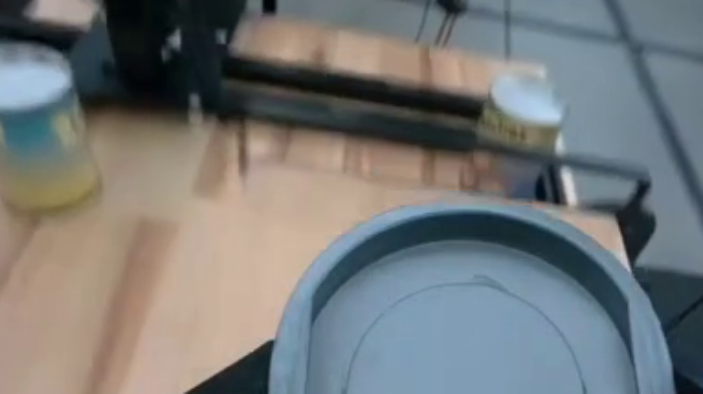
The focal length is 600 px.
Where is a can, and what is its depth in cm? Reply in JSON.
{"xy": [13, 76], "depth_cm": 37.1}
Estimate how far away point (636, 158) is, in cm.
209.1
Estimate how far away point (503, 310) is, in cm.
10.0
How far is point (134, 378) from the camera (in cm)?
36.4
